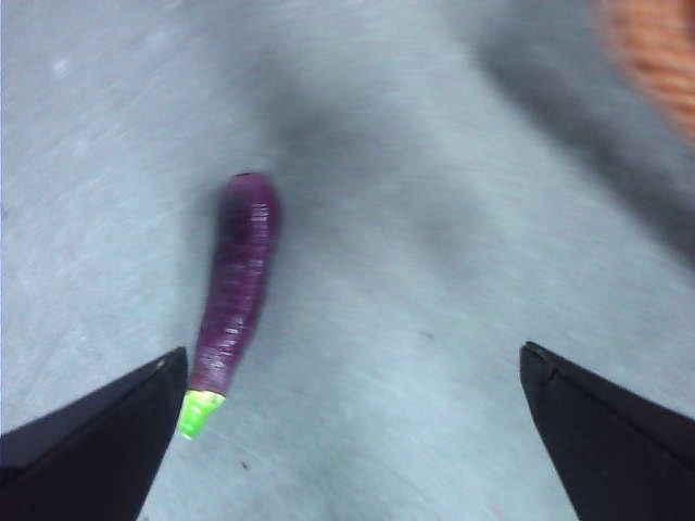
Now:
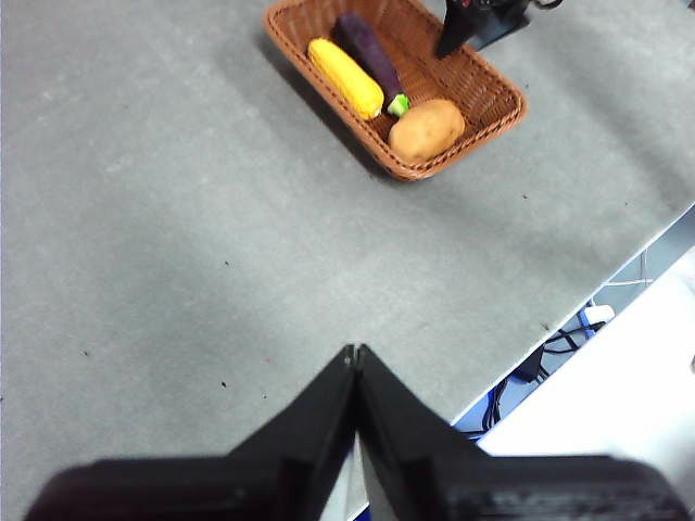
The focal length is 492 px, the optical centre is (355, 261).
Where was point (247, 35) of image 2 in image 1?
out of view
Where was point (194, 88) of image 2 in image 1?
[368, 20]
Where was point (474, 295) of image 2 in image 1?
out of view
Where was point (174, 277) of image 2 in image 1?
[346, 354]
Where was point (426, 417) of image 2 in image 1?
on the gripper
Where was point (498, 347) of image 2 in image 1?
out of view
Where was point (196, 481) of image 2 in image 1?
on the gripper
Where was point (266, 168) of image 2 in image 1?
[479, 169]
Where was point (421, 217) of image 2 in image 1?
out of view
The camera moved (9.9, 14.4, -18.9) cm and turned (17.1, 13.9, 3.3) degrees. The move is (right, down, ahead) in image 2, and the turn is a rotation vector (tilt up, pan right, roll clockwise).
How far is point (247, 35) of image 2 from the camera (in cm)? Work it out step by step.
Same point in image 1: out of view, so can't triangulate
Depth ≈ 64.9 cm
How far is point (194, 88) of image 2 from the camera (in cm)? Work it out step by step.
Same point in image 1: (368, 20)
Lens distortion: small
Corrected for the turn = (368, 20) rotated by (-17.1, -13.9, -3.3) degrees = (241, 183)
Parallax in y = 183 - 88 = 95 px
Pixels from centre = 183 - 261 = -78 px
Depth = (focal length * move down - pixels from centre * move ahead) / parallax = (492 * 14.4 - (-78) * (-18.9)) / 95 = (7084.8 - 1474.2) / 95 = 5610.6 / 95 = 59.1 cm
